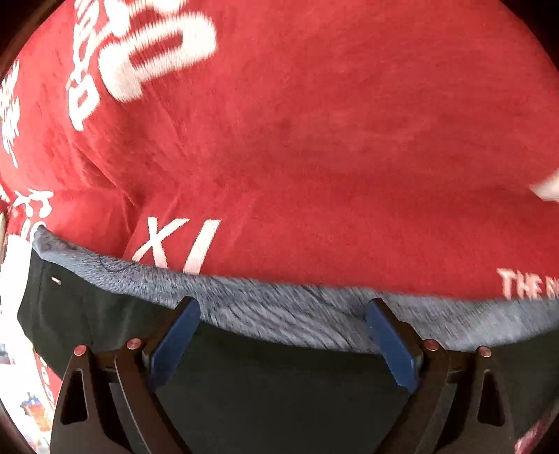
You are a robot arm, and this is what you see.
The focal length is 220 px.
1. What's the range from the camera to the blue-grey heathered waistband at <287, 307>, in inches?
5.2
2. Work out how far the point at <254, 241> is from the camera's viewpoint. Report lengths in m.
0.157
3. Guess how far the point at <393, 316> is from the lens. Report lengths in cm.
8.8
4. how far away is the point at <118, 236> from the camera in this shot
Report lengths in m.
0.203
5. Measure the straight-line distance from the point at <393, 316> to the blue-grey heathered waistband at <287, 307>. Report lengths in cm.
6.7
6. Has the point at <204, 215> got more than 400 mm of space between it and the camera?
no
